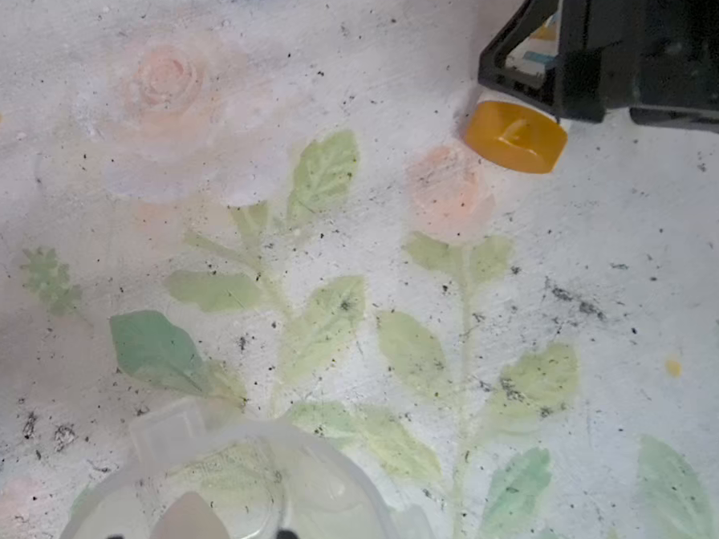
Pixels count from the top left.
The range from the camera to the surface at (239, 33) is 28.0 centimetres.
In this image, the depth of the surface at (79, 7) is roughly 25.6 centimetres.
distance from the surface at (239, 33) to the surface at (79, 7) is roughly 8.6 centimetres
